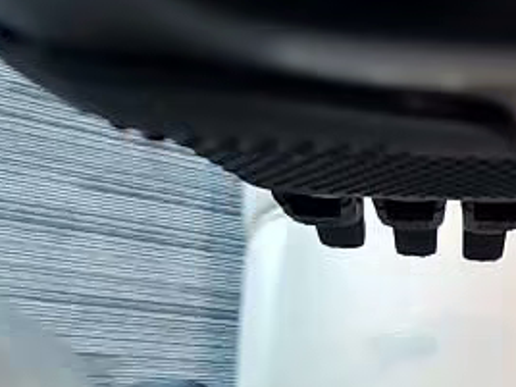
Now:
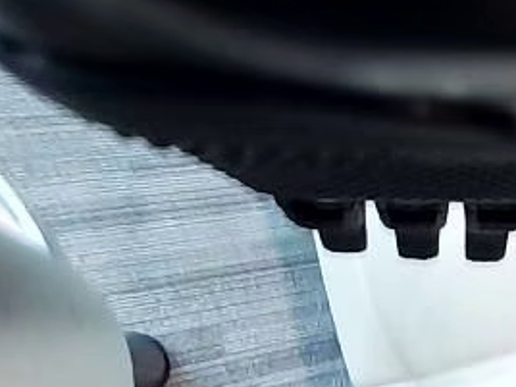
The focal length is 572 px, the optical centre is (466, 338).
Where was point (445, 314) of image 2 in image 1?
out of view
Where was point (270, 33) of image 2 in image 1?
on the gripper
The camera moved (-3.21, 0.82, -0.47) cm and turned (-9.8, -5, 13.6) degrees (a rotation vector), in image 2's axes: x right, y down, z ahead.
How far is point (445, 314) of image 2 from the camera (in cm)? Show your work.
In image 1: out of view, so can't triangulate
Depth by eye ≈ 34.7 cm
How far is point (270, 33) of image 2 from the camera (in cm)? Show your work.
In image 1: it moves with the camera, so can't triangulate
Depth by eye ≈ 4.3 cm
